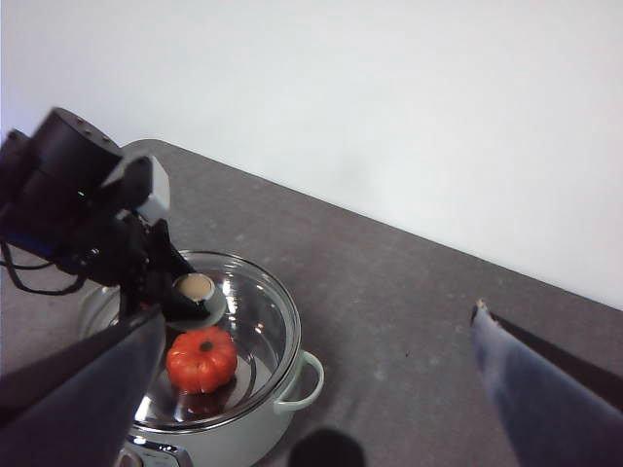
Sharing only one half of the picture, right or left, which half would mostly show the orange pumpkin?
left
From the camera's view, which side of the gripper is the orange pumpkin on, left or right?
left
